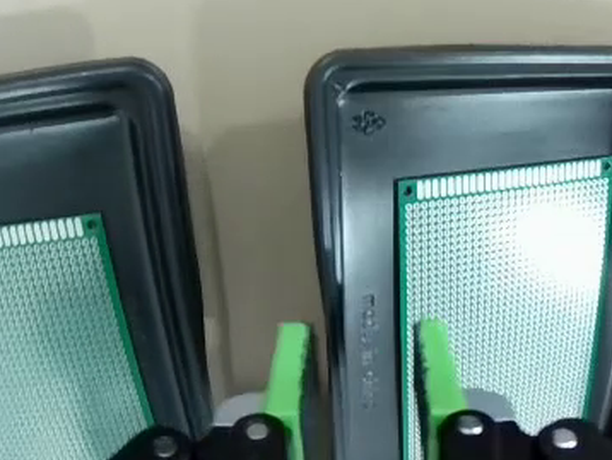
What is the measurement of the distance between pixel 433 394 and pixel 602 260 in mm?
102

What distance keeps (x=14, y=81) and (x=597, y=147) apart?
164 mm

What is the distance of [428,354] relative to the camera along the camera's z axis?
133 mm

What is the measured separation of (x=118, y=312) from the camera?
0.178 metres

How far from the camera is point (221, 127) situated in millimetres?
167

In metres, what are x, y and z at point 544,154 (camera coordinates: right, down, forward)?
(0.071, -0.022, 0.172)

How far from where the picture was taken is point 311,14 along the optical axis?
161 mm

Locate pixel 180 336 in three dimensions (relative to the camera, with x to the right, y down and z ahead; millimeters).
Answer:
(-34, 28, 161)

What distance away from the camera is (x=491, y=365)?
7.51 inches

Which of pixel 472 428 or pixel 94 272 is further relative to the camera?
pixel 94 272

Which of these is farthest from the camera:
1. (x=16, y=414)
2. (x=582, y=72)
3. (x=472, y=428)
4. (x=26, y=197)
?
(x=16, y=414)

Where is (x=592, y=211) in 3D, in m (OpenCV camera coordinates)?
(0.090, -0.005, 0.181)

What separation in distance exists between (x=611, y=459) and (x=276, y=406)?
0.063 metres

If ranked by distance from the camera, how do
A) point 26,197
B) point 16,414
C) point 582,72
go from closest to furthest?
point 582,72 → point 26,197 → point 16,414

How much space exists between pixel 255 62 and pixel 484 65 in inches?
2.48

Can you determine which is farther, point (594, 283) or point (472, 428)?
point (594, 283)

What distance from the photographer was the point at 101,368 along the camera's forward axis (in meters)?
0.183

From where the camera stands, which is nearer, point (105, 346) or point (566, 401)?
point (105, 346)

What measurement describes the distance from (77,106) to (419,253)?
10.5 cm

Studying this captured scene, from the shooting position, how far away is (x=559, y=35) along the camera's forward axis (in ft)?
0.575

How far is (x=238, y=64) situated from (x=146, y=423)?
0.118 meters

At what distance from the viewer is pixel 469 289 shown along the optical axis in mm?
183

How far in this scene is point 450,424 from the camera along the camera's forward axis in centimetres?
10.6
